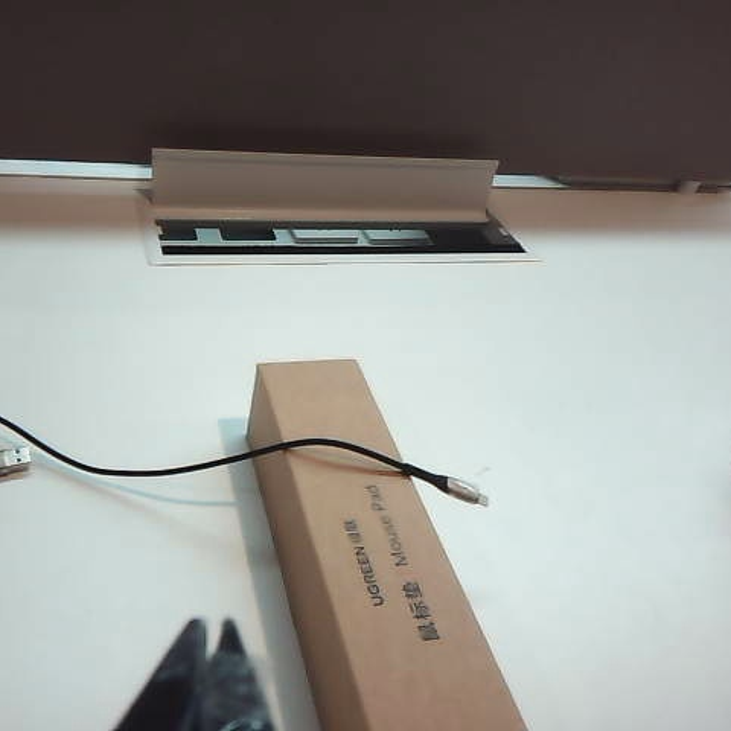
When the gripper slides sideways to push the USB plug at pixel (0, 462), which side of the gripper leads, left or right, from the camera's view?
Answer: left
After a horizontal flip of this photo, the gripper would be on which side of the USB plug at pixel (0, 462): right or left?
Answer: left
